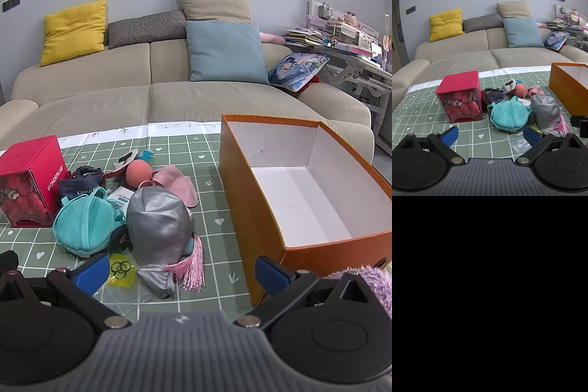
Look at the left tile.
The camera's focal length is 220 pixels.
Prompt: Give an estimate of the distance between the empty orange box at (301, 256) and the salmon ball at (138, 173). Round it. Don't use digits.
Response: Twelve inches.

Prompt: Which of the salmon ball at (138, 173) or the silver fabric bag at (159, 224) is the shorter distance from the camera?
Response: The silver fabric bag.

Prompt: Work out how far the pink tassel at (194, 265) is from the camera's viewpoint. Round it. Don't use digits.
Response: Eleven inches.

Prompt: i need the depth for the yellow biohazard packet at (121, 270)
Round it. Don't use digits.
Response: Eleven inches.

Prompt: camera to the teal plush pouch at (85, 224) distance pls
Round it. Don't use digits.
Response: Eleven inches.

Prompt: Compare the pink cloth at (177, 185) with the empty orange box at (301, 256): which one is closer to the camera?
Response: The empty orange box.

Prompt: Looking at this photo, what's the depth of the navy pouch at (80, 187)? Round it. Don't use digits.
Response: Thirteen inches.

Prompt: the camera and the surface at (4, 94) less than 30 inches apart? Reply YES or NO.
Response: NO.

